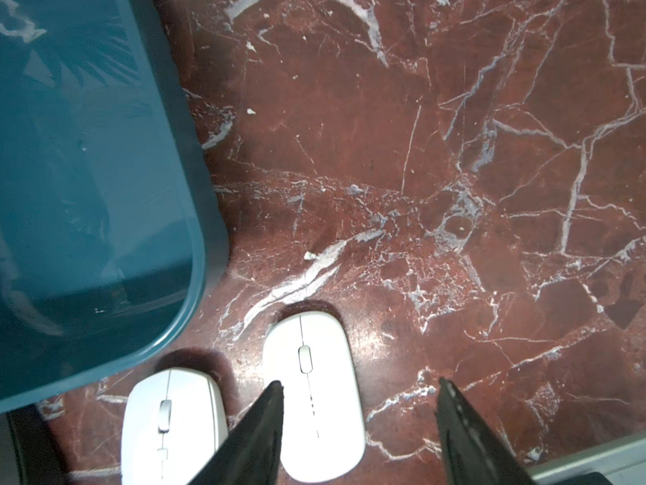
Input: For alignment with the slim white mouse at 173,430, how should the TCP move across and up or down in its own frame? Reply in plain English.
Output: Shift 4.6 inches left and 3.3 inches down.
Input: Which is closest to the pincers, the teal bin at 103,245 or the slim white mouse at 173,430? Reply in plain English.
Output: The slim white mouse is nearest.
